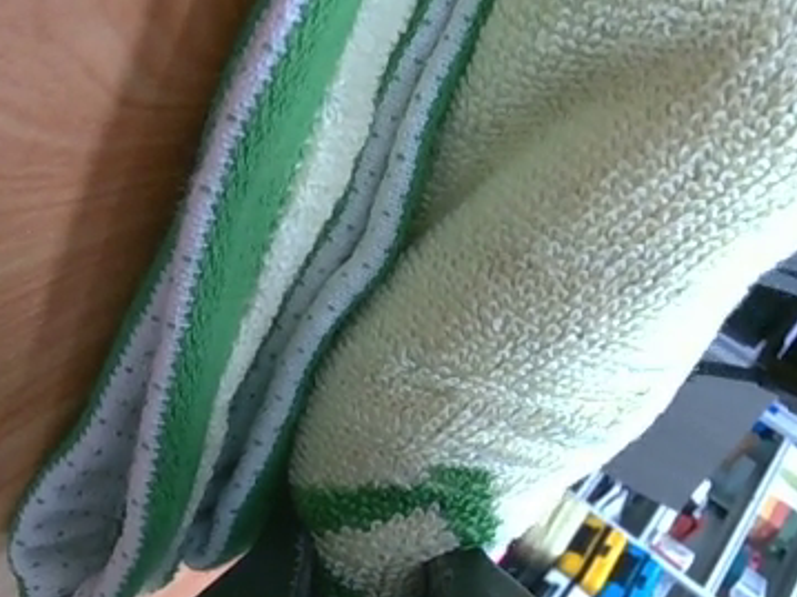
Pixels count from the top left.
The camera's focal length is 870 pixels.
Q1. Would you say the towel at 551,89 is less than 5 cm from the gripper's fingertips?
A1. no

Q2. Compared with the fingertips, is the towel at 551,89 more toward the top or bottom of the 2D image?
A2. top

